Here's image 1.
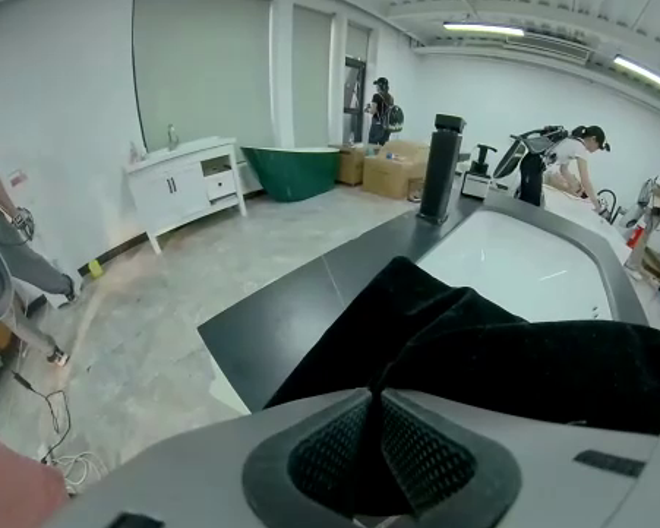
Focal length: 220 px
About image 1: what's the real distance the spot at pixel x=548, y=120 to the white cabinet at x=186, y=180 approximately 16.9 feet
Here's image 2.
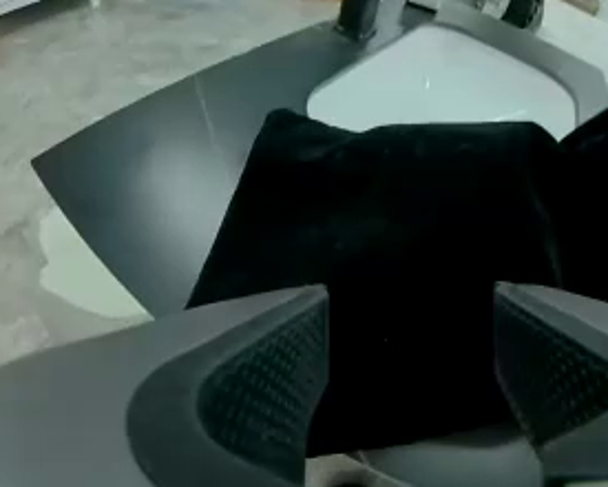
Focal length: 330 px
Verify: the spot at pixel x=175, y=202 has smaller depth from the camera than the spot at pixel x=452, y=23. yes
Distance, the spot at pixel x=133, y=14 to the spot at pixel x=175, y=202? approximately 7.5 feet
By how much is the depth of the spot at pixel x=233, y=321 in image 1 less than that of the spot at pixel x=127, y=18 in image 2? 5.0 feet
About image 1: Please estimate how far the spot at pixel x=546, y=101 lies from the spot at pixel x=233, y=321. approximately 16.3 feet
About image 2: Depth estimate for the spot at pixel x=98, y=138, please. approximately 0.8 feet
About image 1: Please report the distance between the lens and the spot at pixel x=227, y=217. approximately 7.8 feet
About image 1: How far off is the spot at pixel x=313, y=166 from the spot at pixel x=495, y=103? approximately 11.8 feet
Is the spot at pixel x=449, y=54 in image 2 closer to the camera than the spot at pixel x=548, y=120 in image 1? yes
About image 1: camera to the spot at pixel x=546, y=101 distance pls approximately 7.1 feet
